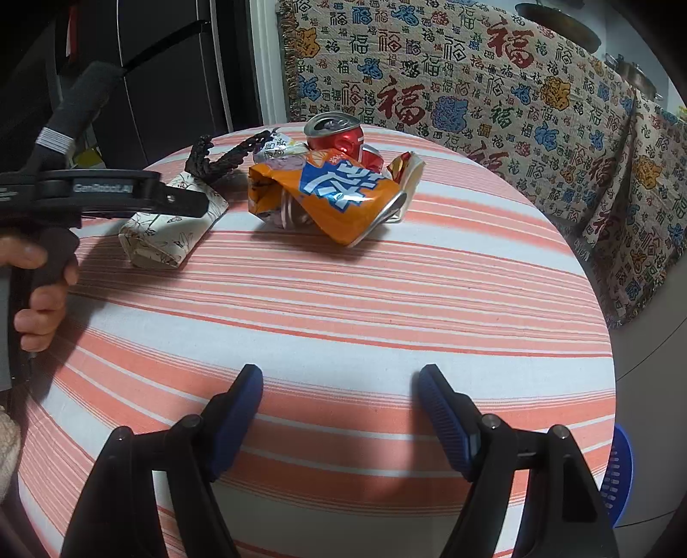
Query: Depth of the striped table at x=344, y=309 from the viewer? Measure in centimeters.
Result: 14.9 centimetres
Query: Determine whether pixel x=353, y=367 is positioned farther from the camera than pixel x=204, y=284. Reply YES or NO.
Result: NO
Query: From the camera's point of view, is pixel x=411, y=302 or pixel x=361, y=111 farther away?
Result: pixel x=361, y=111
